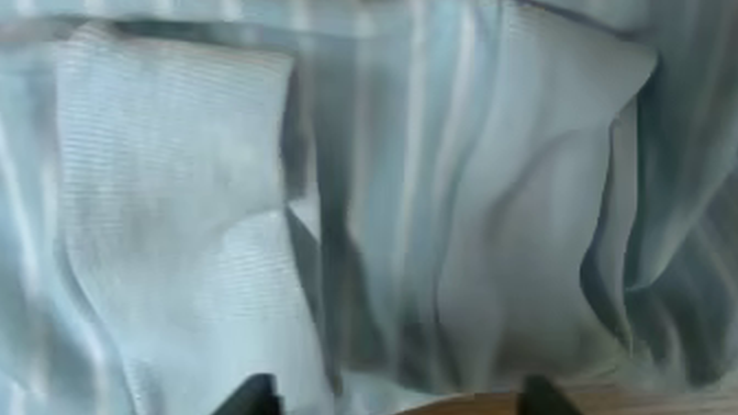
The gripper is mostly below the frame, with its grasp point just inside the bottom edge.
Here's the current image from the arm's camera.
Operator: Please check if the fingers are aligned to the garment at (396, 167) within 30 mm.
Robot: Yes
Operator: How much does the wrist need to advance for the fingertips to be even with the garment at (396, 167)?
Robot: Approximately 4.7 cm
